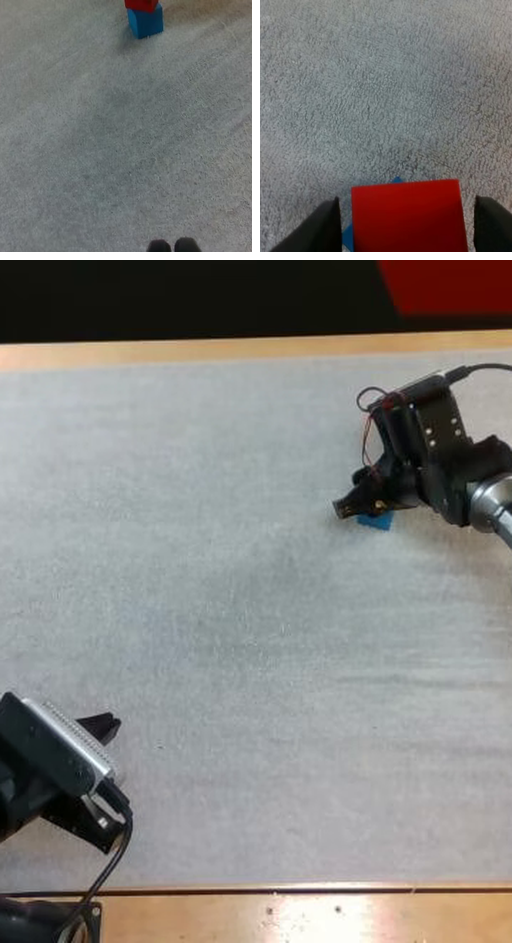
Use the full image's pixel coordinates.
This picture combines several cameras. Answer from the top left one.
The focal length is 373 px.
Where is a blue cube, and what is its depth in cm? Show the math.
Position in the image: (146, 22)
Edge pixels: (129, 24), (163, 19)
Apparent size = sqrt((163 - 129)^2 + (24 - 19)^2) = 34 px
Actual size: about 4.9 cm
Depth = focal length * actual size / apparent size = 373 * 4.9 / 34 = 53.8 cm
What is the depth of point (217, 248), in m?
0.37
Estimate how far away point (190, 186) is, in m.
0.40
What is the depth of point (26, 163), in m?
0.43
